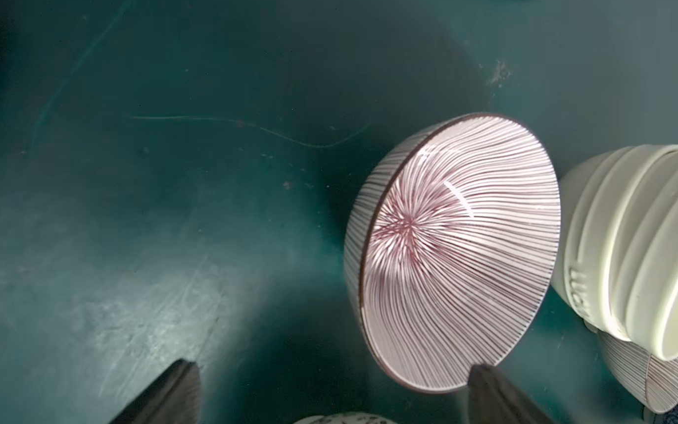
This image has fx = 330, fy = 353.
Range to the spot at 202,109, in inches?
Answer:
5 in
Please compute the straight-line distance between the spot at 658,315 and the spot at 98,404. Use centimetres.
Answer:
25 cm
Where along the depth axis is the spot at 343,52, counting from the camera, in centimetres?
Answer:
15 cm
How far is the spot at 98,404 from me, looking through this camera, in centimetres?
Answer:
14 cm
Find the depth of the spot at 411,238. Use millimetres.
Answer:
181 mm
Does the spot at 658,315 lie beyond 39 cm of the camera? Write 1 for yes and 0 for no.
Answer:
0
